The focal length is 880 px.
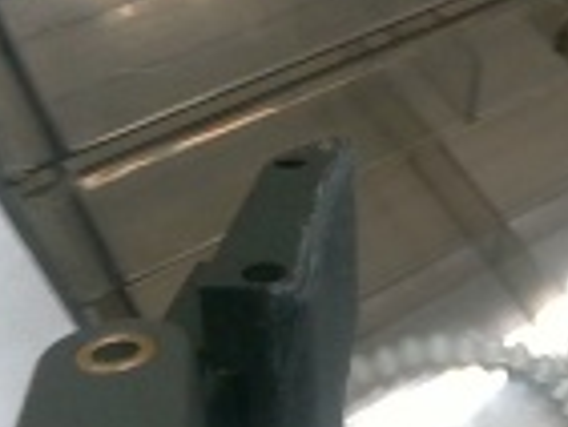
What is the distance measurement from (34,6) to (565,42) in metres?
0.10

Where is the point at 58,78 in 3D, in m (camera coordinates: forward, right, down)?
(0.118, -0.027, -0.016)

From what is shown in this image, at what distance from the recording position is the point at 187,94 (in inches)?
5.15

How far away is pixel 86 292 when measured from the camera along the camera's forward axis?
5.94 inches

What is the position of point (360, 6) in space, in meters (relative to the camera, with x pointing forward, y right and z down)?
(0.134, 0.012, -0.031)

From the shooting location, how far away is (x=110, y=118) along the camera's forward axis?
0.13m

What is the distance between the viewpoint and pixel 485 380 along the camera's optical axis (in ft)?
0.59

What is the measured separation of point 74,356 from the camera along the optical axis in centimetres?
8.3

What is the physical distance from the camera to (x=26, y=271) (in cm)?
20.6

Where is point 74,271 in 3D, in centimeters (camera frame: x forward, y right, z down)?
(14.5, -3.1, 0.9)

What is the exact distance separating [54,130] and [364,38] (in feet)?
0.16

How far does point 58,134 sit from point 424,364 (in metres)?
0.09

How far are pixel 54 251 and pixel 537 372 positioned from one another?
0.10m

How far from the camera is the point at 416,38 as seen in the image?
14.5 cm

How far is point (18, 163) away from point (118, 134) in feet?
0.04

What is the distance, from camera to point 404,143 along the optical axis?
6.50 inches

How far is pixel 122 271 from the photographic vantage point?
15.2cm
